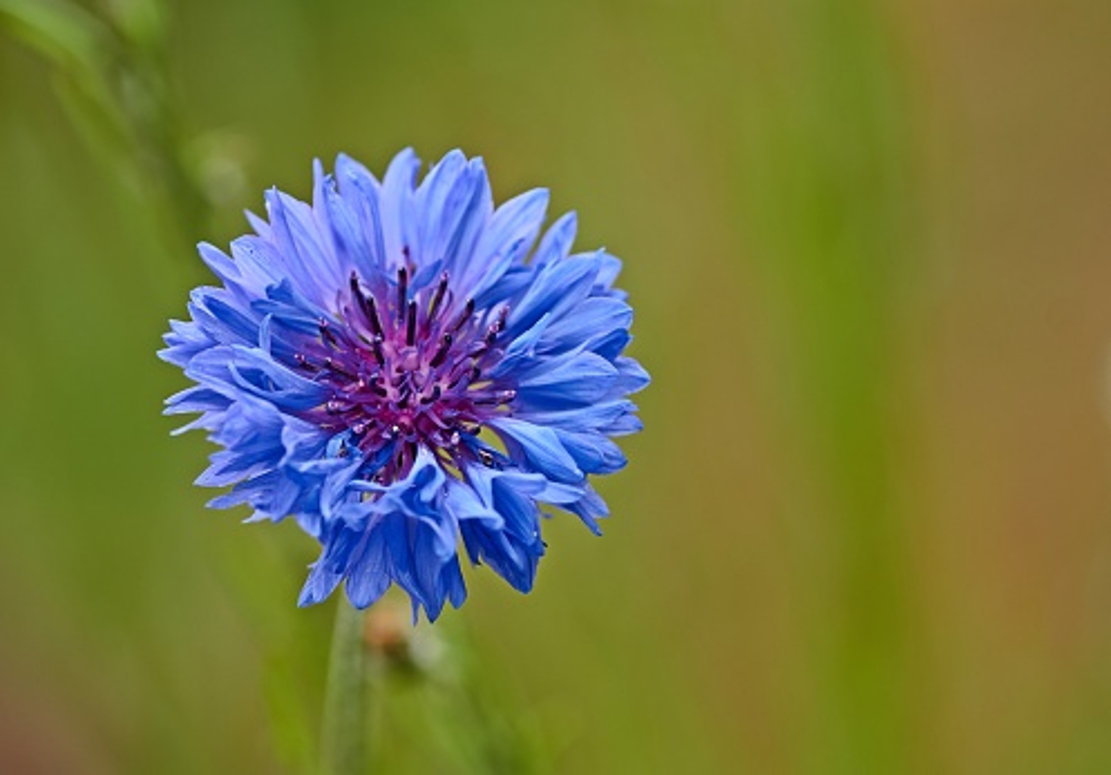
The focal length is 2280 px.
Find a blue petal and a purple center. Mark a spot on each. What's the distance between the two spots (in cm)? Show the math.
Blue petal: at (539, 447), depth ≈ 17.8 cm
Purple center: at (405, 374), depth ≈ 18.6 cm
Gap across the image ≈ 1.2 cm
Depth gap = 18.6 - 17.8 = 0.8 cm
Straight-line distance = sqrt(gap across the image^2 + depth gap^2) = sqrt(1.2^2 + 0.8^2) = 1.4 cm
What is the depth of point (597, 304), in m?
0.184
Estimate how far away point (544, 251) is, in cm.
19.1
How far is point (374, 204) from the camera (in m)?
0.187
